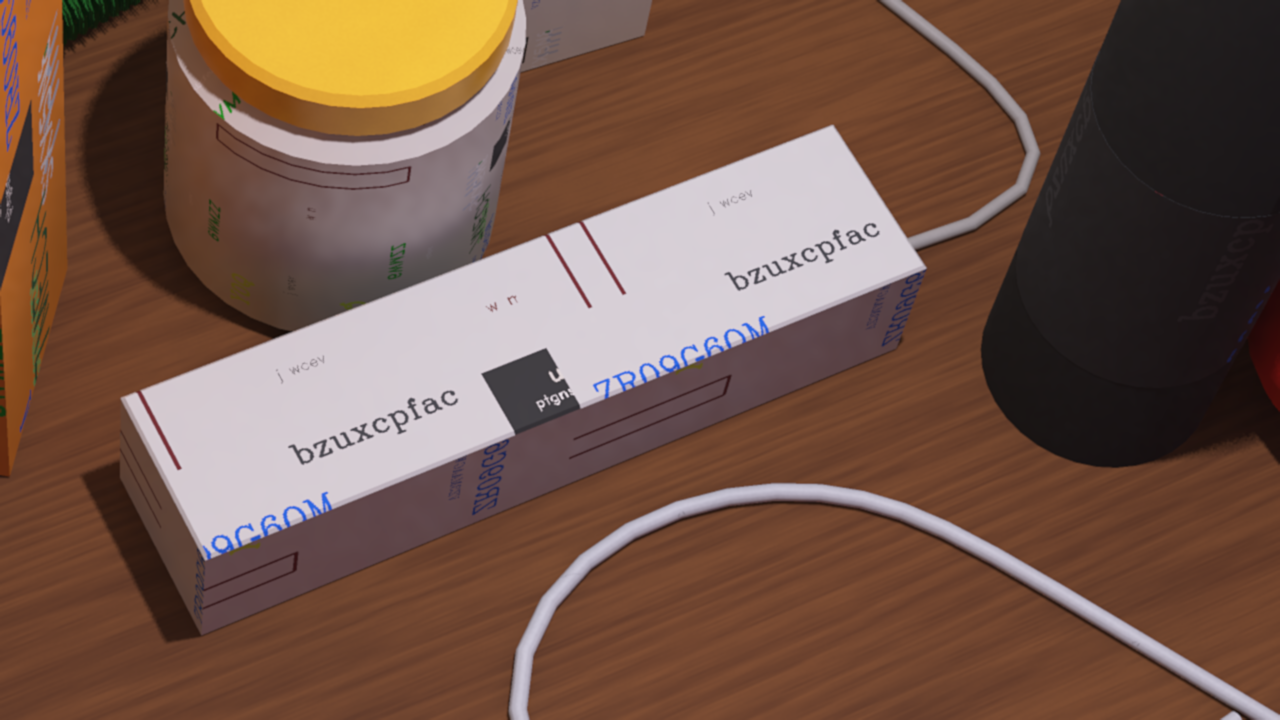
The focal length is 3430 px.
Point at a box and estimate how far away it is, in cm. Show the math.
Location: (513, 376)
Edges: (144, 523), (891, 215)
Size in pixels = √((891 − 144)² + (523 − 215)²) = 808 px
Actual size ≈ 19.5 cm
Depth = focal length × actual size / size in pixels = 3430 × 19.5 / 808 = 82.8 cm
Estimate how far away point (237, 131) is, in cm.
77.6
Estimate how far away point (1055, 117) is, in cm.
90.9
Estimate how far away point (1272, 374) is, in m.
0.836
